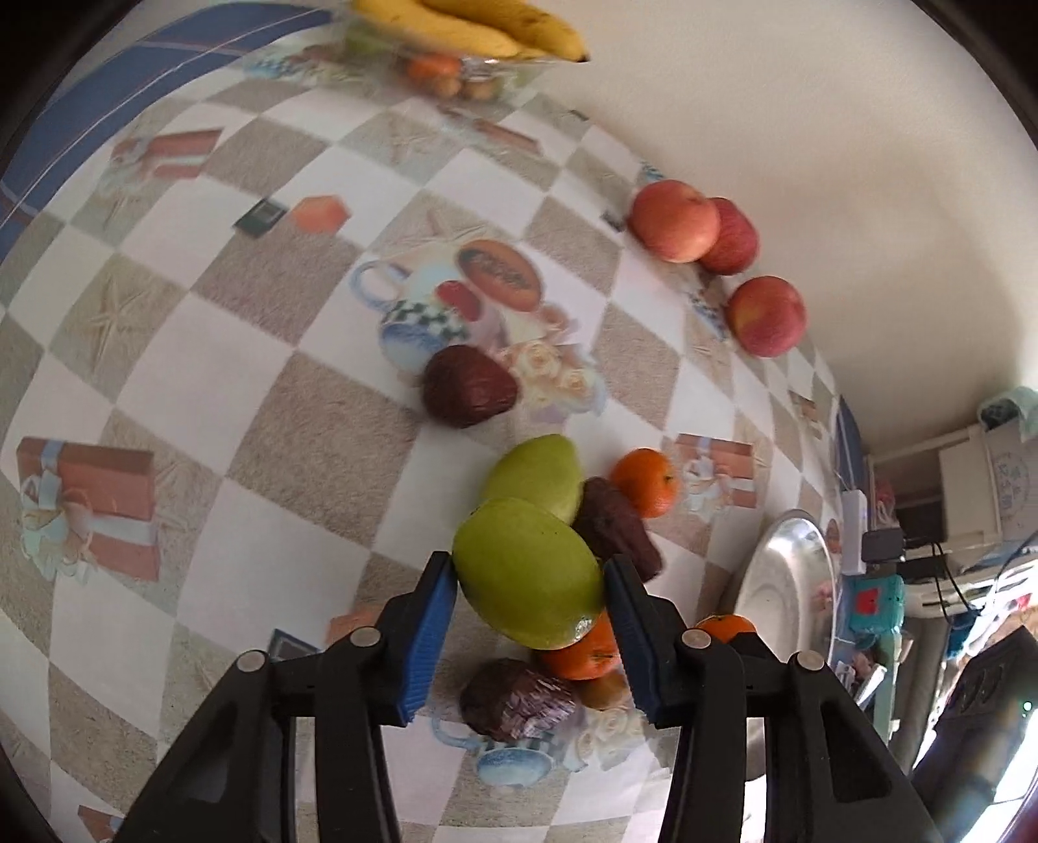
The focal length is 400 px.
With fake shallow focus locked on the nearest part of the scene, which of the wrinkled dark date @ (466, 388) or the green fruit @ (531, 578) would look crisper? the green fruit
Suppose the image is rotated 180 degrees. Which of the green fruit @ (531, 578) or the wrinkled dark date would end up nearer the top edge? the green fruit
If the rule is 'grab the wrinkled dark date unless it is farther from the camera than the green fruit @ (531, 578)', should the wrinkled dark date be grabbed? no
